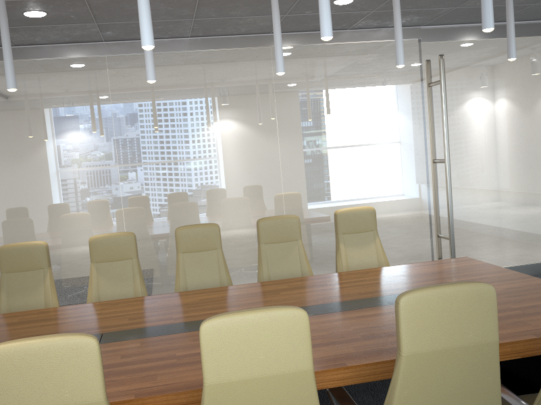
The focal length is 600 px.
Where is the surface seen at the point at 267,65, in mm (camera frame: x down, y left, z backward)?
(-1717, 34, -7517)

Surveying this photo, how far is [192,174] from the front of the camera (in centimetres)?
743

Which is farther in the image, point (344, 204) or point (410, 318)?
point (344, 204)

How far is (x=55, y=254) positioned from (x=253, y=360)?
5490 millimetres

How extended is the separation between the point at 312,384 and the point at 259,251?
11.4ft

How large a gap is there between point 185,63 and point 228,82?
57cm

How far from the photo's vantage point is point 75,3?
5.42 m

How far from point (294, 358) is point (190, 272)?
3432mm

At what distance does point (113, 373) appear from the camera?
128 inches

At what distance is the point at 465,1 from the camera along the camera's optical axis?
6.61 meters

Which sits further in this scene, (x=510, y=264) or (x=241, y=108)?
(x=510, y=264)

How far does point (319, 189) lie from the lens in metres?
7.73

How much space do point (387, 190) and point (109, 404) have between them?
6.12 meters

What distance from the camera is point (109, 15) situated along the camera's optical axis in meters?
5.92

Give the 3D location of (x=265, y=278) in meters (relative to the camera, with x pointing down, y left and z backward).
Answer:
(0.73, 0.05, -5.74)

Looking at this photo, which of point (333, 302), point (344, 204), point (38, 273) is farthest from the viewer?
point (344, 204)

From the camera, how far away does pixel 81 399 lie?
2.21 metres

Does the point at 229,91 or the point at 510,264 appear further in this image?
the point at 510,264

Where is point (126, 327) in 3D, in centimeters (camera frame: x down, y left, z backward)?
(87, 100, -417)

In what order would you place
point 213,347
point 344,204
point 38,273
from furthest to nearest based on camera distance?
point 344,204 > point 38,273 > point 213,347

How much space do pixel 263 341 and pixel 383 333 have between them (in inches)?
56.3

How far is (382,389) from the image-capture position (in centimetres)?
492

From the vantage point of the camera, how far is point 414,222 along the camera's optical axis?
800 centimetres
